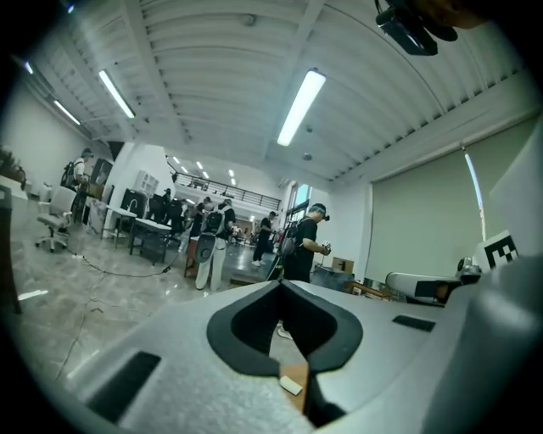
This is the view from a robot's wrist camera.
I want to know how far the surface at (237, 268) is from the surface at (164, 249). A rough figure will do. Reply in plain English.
About 1.6 m apart.
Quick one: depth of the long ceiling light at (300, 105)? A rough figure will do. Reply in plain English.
I'd estimate 1.1 m.
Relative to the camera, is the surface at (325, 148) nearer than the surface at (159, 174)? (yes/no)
yes
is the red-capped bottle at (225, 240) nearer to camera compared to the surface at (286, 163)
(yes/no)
I don't see the red-capped bottle anywhere in the frame.
